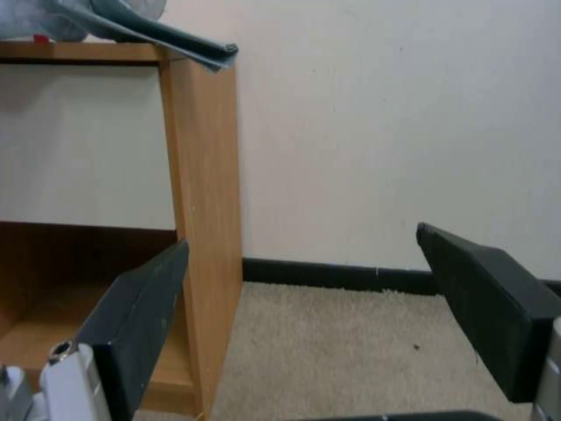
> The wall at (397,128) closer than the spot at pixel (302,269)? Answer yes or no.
Yes
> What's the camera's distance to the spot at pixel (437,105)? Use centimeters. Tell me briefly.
61.1 centimeters.
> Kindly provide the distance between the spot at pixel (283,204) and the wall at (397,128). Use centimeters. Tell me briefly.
Looks like 29.3 centimeters.
